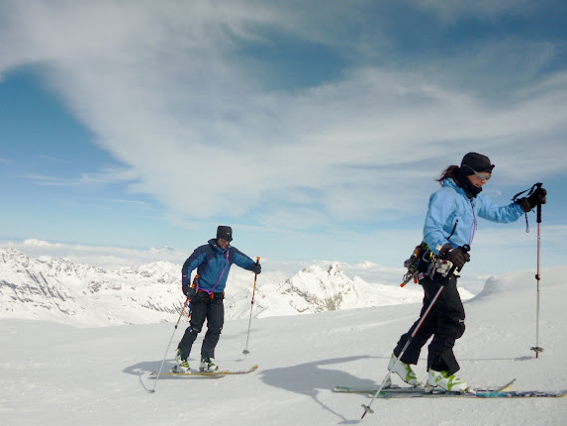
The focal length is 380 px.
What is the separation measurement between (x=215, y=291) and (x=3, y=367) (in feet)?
18.7

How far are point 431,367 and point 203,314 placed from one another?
4957 millimetres

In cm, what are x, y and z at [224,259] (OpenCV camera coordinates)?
(-133, 103, 850)

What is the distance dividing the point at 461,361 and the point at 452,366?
1.76 metres

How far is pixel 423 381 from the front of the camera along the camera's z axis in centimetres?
555

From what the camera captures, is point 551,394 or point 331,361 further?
point 331,361

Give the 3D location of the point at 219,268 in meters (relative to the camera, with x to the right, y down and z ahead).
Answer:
(-1.44, 1.25, 8.44)

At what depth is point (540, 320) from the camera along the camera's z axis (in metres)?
7.34

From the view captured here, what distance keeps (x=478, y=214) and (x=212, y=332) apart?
5.71 meters

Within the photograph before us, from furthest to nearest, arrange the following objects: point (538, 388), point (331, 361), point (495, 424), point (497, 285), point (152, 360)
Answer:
point (497, 285), point (152, 360), point (331, 361), point (538, 388), point (495, 424)

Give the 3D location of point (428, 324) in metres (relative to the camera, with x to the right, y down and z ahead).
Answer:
(1.94, 1.50, 5.21)

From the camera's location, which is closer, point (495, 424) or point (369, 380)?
point (495, 424)

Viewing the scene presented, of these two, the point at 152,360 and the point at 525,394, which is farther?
the point at 152,360

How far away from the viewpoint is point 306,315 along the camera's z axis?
1510 centimetres

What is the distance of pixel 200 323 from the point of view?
27.1 ft

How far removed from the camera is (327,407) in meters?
4.96

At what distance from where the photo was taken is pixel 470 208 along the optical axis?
5032 mm

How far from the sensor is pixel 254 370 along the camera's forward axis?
7811 mm

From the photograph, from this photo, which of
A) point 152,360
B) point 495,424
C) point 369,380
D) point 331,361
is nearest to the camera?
point 495,424

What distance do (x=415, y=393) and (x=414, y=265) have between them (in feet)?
5.30

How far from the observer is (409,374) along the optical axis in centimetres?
532

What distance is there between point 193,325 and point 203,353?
0.62 metres

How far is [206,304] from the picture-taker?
843 centimetres
